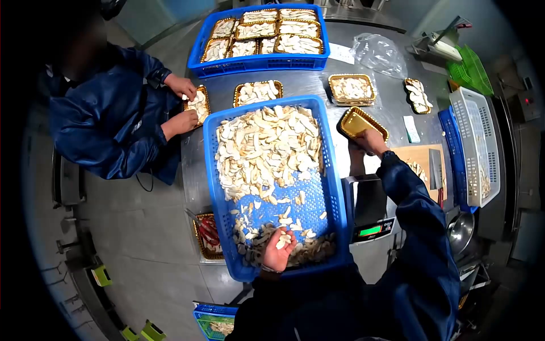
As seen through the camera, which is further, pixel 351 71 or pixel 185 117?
pixel 351 71

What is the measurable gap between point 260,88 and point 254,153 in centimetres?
27.5

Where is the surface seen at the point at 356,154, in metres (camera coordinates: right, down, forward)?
(0.267, -0.059, 0.618)

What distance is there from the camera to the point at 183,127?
20.23 inches

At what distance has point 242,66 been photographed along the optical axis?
613 mm

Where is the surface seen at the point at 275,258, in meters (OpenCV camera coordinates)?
(-0.025, 0.223, 0.405)

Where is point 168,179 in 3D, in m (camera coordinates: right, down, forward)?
(-0.540, 0.041, 0.673)

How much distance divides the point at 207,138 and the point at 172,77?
1.097 feet

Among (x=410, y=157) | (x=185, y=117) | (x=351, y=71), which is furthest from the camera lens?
(x=351, y=71)

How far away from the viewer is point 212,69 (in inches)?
24.27

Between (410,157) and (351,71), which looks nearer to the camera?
(410,157)

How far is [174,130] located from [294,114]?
413 mm

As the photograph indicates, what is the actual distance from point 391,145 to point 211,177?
2.302 ft

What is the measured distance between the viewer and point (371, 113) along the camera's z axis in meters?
0.645

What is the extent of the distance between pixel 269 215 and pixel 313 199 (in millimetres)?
166

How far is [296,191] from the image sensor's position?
0.614m

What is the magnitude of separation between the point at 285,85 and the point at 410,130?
0.580 m

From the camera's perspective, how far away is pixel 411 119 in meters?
0.621

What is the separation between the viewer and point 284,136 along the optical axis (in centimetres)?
53.9

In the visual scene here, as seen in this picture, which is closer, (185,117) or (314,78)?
(185,117)

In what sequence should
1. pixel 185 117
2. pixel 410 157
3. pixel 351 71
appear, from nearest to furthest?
pixel 185 117, pixel 410 157, pixel 351 71

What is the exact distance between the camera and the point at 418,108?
595 millimetres

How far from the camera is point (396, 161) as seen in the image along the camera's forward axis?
0.405m
